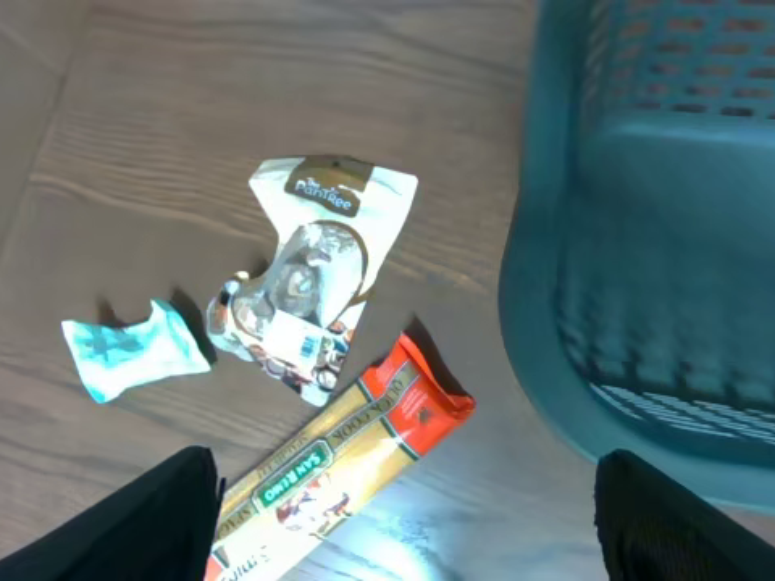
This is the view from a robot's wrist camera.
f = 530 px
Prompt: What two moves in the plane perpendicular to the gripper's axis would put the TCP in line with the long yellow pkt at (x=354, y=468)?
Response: 4.2 centimeters to the left, 25.0 centimeters down

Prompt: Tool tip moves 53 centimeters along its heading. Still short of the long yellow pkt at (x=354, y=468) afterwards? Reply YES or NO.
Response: NO

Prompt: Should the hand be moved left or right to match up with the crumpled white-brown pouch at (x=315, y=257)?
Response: left

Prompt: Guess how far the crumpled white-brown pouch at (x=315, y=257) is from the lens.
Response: 48.1 centimeters

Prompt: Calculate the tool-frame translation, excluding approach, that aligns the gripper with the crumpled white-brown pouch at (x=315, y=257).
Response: 8.3 centimeters to the left, 11.2 centimeters down

